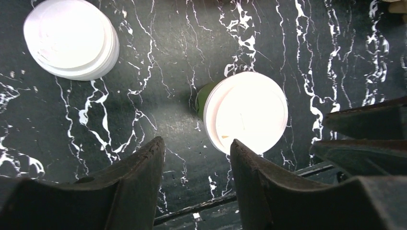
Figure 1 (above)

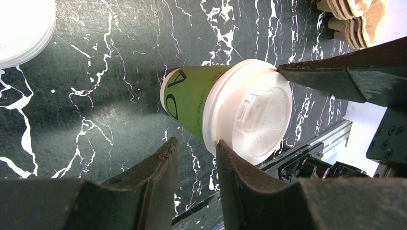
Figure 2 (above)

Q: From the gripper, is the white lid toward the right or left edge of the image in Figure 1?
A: left
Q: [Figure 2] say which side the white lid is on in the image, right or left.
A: left
